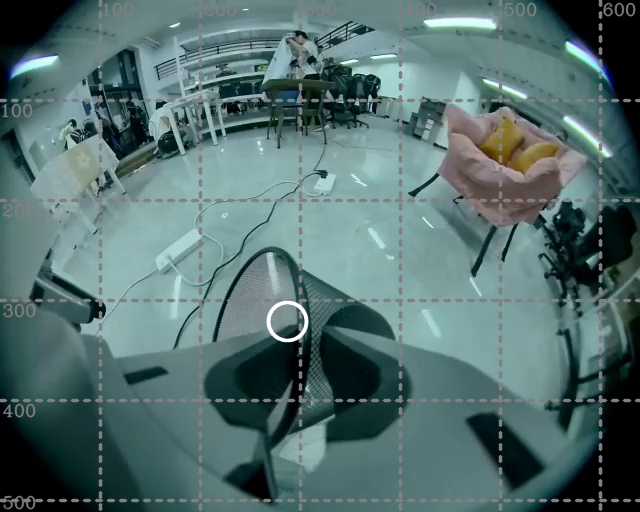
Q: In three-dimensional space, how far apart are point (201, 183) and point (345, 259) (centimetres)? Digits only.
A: 109.1
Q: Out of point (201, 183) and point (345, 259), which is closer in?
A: point (345, 259)
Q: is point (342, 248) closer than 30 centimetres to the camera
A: no
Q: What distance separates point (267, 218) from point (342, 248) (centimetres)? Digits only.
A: 34.8
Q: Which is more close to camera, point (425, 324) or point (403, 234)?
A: point (425, 324)
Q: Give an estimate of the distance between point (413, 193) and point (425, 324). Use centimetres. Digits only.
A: 81.2
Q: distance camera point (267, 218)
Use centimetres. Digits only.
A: 64.1
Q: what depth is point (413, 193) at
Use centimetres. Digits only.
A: 82.0
